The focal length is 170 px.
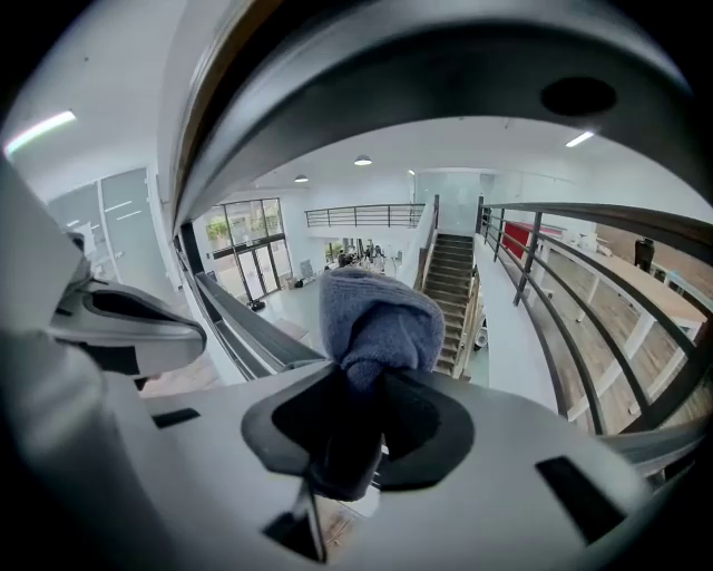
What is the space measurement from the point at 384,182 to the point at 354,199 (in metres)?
1.579

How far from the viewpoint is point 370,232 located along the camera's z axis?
707.4cm

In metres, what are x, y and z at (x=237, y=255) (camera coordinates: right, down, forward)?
(-5.227, -1.123, 6.438)

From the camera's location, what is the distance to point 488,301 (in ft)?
6.542

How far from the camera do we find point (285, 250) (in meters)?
8.505

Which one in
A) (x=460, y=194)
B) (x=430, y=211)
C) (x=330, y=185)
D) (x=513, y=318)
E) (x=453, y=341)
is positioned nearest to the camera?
(x=513, y=318)

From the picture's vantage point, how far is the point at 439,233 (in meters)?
5.616

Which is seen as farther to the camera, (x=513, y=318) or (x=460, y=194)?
(x=460, y=194)

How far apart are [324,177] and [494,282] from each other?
25.845 ft

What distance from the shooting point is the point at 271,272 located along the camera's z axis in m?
7.987

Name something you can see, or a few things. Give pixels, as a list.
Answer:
- cloth (379, 317)

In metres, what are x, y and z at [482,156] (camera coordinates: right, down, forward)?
(3.850, -3.847, 3.775)

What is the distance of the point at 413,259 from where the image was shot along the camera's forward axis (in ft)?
12.030

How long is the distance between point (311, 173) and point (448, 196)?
618.5cm

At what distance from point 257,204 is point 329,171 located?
3.597 meters

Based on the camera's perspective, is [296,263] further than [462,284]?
Yes

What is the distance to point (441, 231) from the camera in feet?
20.248

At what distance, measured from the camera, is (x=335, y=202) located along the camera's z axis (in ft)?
25.023
